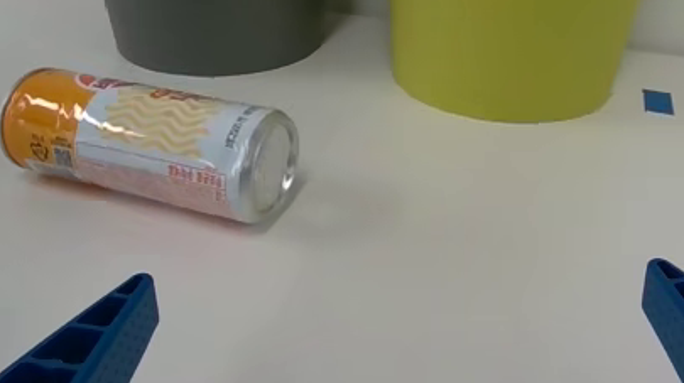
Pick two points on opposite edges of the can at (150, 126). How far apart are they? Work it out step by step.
Physical span ≈ 4.9 cm
Endpoints: (138, 194), (158, 88)
Span in the image = √((158 − 138)² + (194 − 88)²) = 108 px
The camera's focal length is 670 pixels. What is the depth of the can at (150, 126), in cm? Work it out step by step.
Depth = focal length × physical span / span in the image = 670 × 4.9 / 108 = 30.4 cm
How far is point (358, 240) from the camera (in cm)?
30.2
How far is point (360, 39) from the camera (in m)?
0.54
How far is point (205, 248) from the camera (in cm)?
29.0
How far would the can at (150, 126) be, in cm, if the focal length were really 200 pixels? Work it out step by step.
Depth = focal length × physical span / span in the image = 200 × 4.9 / 108 = 9.1 cm
